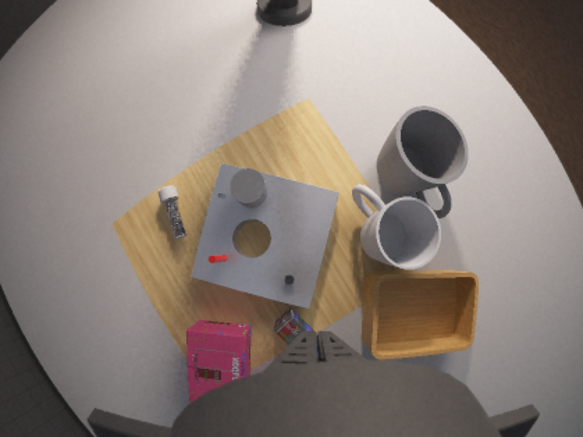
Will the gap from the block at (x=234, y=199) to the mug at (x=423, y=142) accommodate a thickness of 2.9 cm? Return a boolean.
true

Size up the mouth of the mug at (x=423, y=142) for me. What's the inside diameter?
around 7.8 cm

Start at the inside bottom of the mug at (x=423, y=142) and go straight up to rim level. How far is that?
around 9.4 cm

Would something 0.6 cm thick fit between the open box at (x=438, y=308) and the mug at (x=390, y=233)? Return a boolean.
true

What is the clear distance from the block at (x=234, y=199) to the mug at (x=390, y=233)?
around 1.5 cm

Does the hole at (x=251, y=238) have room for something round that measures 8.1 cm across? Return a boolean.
false

